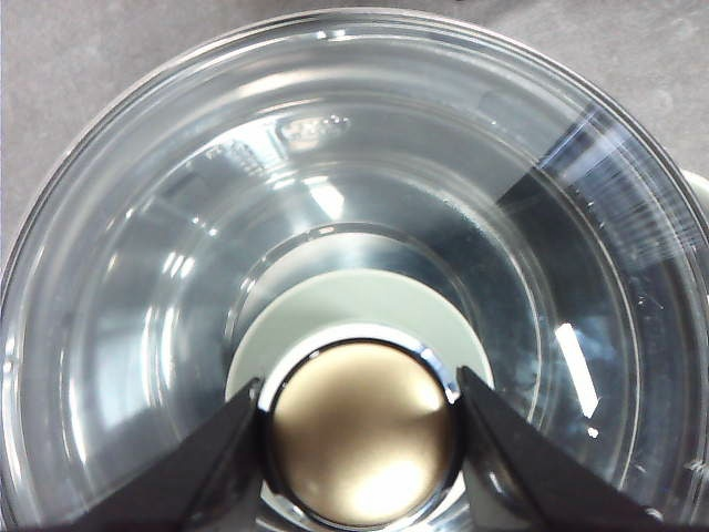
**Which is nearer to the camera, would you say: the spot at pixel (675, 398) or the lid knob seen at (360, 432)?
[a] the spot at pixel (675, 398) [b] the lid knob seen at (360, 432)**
[b] the lid knob seen at (360, 432)

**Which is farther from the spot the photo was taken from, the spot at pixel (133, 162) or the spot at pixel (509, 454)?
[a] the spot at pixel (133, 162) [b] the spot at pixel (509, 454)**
[a] the spot at pixel (133, 162)

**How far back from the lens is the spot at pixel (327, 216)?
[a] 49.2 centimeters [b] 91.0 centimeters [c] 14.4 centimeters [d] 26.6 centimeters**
[d] 26.6 centimeters

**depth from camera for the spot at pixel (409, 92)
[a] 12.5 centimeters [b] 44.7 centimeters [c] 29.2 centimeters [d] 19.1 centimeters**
[d] 19.1 centimeters

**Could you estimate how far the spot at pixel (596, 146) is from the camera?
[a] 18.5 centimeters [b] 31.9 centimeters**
[a] 18.5 centimeters

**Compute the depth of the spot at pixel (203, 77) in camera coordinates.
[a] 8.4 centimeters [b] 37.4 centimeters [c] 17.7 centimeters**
[c] 17.7 centimeters

